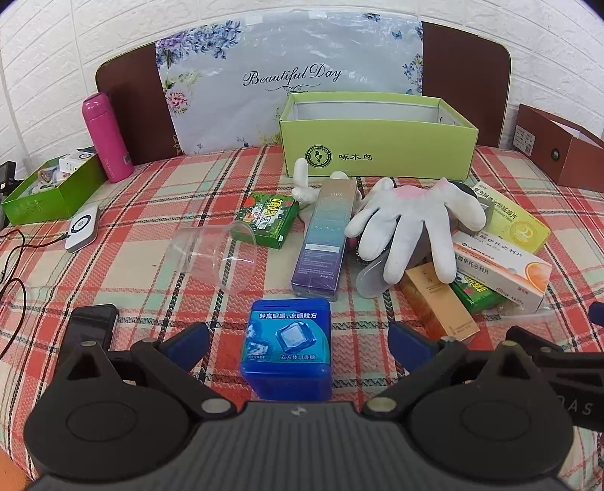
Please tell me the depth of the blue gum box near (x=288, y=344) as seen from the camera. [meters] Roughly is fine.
0.16 m.
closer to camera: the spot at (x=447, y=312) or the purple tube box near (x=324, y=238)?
The spot at (x=447, y=312).
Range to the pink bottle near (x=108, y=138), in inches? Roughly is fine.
17 in.
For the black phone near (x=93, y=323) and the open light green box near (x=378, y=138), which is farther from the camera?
The open light green box.
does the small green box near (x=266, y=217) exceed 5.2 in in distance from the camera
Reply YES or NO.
YES.
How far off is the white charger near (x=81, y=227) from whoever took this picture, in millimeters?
342 mm.
